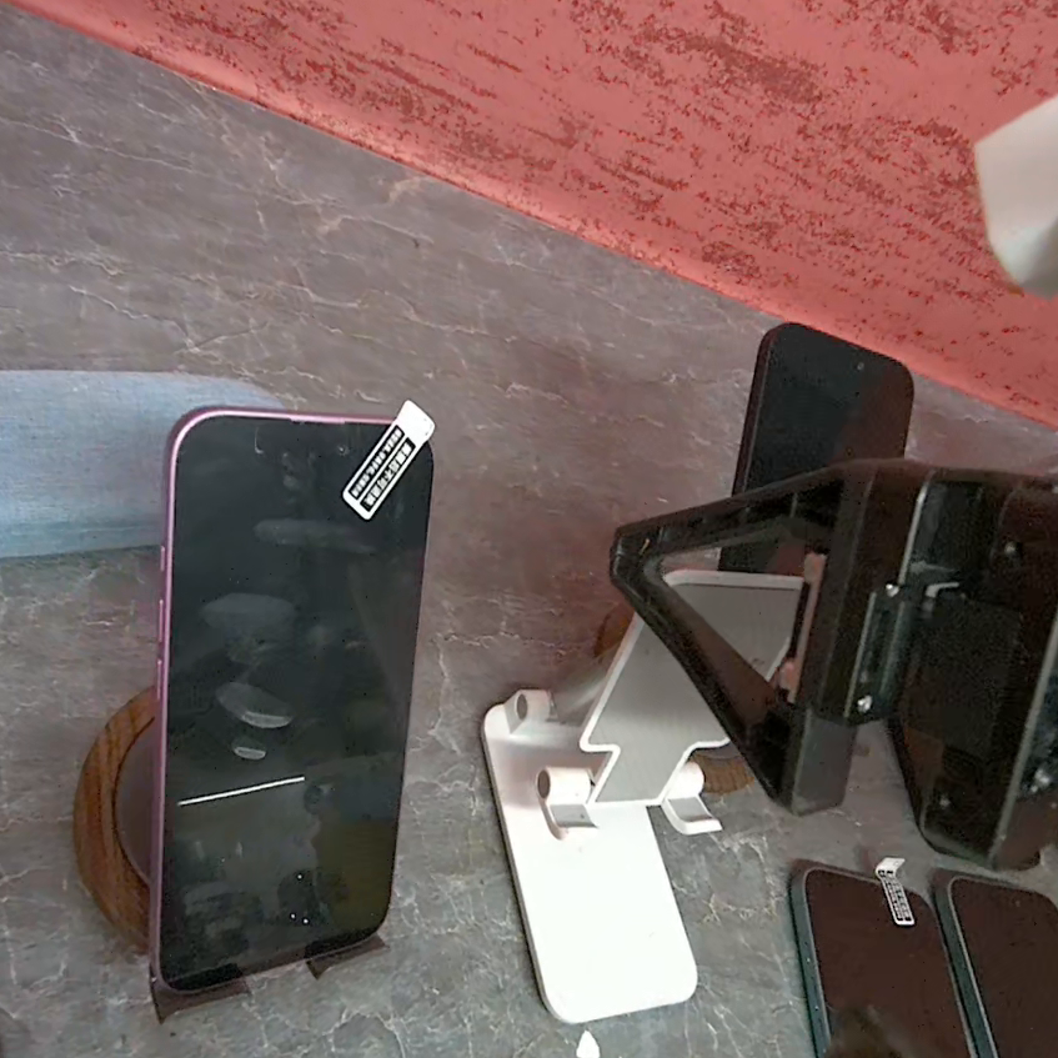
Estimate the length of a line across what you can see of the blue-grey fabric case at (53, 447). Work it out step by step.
Actual span ≈ 6.4 cm
Opposite edges: (52, 370), (56, 556)
Span in pixels = √((56 - 52)² + (556 - 370)²) = 186 px
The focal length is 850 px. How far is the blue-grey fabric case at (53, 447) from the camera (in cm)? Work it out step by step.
Distance = focal length × actual span / span in pixels = 850 × 6.4 / 186 = 29.2 cm
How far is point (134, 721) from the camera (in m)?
0.28
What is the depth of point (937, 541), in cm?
15.7
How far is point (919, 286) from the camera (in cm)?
64.4
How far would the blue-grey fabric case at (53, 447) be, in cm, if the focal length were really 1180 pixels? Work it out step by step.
Distance = focal length × actual span / span in pixels = 1180 × 6.4 / 186 = 40.6 cm
